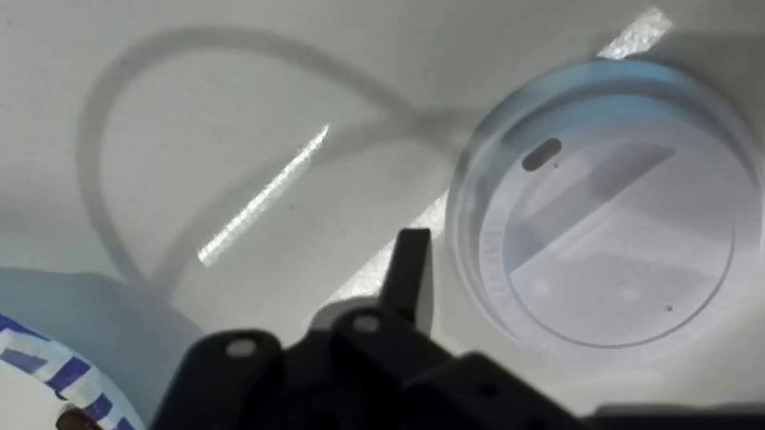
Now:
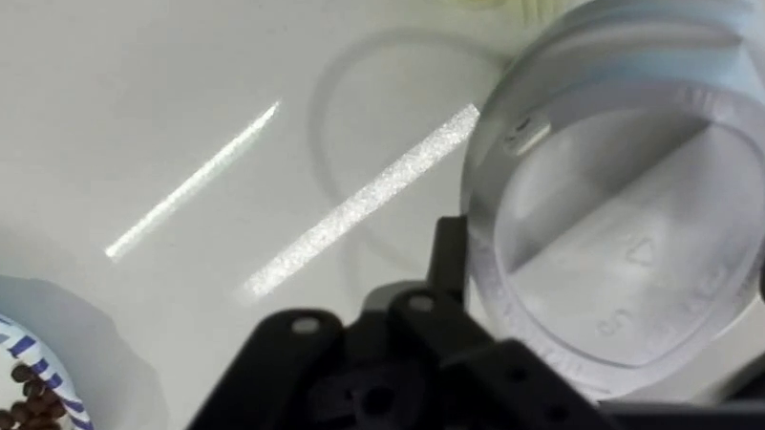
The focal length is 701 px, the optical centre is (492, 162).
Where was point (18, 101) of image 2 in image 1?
out of view
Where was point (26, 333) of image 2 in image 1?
[72, 354]
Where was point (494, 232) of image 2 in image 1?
moved
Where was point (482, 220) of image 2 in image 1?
moved
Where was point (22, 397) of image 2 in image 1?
out of view
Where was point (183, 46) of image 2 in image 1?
out of view
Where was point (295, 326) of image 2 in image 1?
on the gripper
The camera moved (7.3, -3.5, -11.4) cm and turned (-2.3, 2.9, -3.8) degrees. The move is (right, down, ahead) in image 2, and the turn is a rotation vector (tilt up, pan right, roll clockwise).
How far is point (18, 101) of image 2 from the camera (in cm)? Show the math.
Same point in image 1: out of view, so can't triangulate
Depth by eye ≈ 27.6 cm
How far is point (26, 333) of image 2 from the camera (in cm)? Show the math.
Same point in image 1: (72, 354)
Lens distortion: small
Without the rotation = (72, 354) rotated by (2.3, -2.9, 3.8) degrees = (15, 300)
Disparity in y = 300 − 333 = -33 px
Pixels from centre = 300 − 162 = 138 px
Depth = (focal length × move down − pixels from centre × move ahead) / disparity = (701 × (-3.5) − 138 × (-11.4)) / (-33) = (-2453.5 − (-1573.2)) / (-33) = -880.3 / (-33) = 26.7 cm
